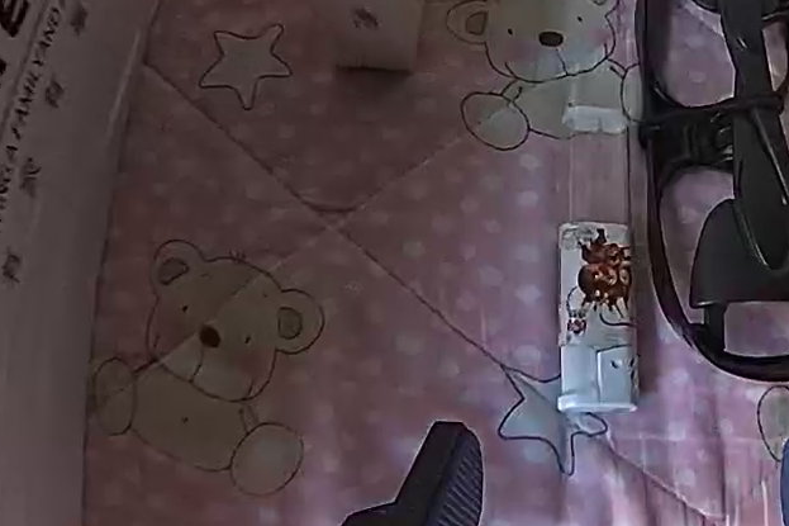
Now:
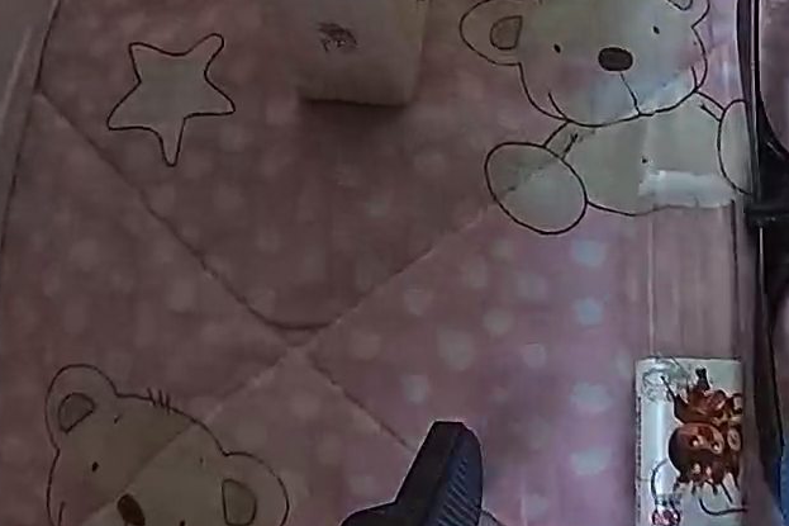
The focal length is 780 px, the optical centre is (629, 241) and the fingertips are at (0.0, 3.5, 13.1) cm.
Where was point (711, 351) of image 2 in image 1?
[609, 219]
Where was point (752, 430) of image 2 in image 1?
[646, 278]
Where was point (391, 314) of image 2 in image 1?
[398, 200]
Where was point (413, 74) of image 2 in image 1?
[414, 50]
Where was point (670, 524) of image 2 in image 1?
[579, 329]
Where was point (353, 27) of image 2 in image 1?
[376, 14]
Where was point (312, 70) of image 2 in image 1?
[347, 45]
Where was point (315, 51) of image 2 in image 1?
[351, 30]
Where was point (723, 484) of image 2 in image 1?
[616, 304]
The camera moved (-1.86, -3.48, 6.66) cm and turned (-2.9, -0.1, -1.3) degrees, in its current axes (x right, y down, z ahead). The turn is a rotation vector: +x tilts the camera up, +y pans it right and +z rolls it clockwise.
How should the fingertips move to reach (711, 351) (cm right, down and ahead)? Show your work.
Match in image 1: (609, 219)
Lens distortion: small
Corrected for the turn = (609, 219) rotated by (2.9, 0.1, 1.3) degrees = (611, 179)
Parallax in y = 179 - 351 = -172 px
Pixels from centre = 179 - 241 = -62 px
Depth = (focal length * move down - pixels from centre * move ahead) / parallax = (780 * (-3.48) - (-62) * 6.66) / (-172) = (-2714.4 - (-412.92)) / (-172) = -2301.48 / (-172) = 13.4 cm
Right of the camera = (x - centre x) * depth / focal length = (711 - 629) * 13.4 / 780 = 1.4 cm
Down from the camera = (y - centre y) * depth / focal length = (351 - 241) * 13.4 / 780 = 1.9 cm
Offset = (right, down, depth) - fingertips = (1.4, 1.9, 13.4) - (0.0, 3.5, 13.1) = (1.4, -1.6, 0.3) cm
Between the fingers? maybe
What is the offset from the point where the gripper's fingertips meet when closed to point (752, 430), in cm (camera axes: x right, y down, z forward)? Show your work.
Match in image 1: (646, 278)
Lens distortion: small
Corrected for the turn = (646, 278) rotated by (2.9, 0.1, 1.3) degrees = (647, 239)
Parallax in y = 239 - 430 = -191 px
Pixels from centre = 239 - 241 = -2 px
Depth = (focal length * move down - pixels from centre * move ahead) / parallax = (780 * (-3.48) - (-2) * 6.66) / (-191) = (-2714.4 - (-13.32)) / (-191) = -2701.08 / (-191) = 14.1 cm
Right of the camera = (x - centre x) * depth / focal length = (752 - 629) * 14.1 / 780 = 2.2 cm
Down from the camera = (y - centre y) * depth / focal length = (430 - 241) * 14.1 / 780 = 3.4 cm
Offset = (right, down, depth) - fingertips = (2.2, 3.4, 14.1) - (0.0, 3.5, 13.1) = (2.2, -0.1, 1.0) cm
Between the fingers? maybe
